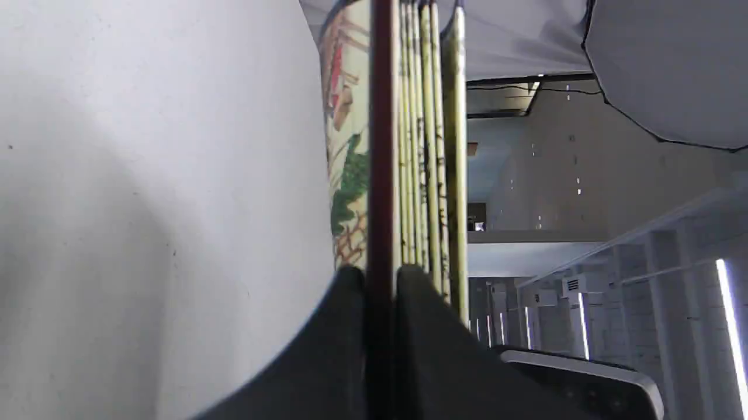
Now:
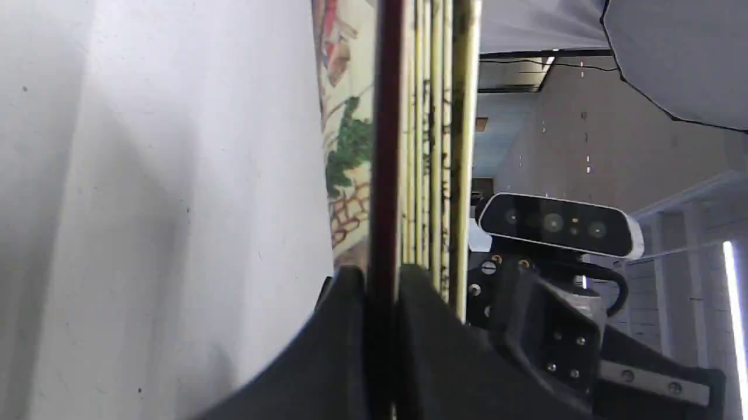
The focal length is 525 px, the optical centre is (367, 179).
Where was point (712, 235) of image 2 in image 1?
[705, 253]
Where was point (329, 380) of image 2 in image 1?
on the gripper
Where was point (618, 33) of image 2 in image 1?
[600, 57]
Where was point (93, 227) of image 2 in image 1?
[80, 278]
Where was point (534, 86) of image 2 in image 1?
[521, 110]
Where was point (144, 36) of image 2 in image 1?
[131, 87]
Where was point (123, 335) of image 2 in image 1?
[112, 385]
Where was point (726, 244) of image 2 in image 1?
[719, 261]
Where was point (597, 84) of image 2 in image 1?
[583, 107]
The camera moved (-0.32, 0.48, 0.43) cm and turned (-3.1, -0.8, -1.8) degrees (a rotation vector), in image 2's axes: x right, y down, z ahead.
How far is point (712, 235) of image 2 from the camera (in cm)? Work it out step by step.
Match in image 1: (705, 253)
Lens distortion: small
With the camera's turn undone = (705, 253) rotated by (3.1, 0.8, 1.8) degrees = (711, 235)
Disparity in x = 711 − 712 = -1 px, too small to triangulate
Depth by eye ≈ 402.3 cm
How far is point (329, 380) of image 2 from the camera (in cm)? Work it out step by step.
Match in image 1: it moves with the camera, so can't triangulate
Depth by eye ≈ 7.1 cm
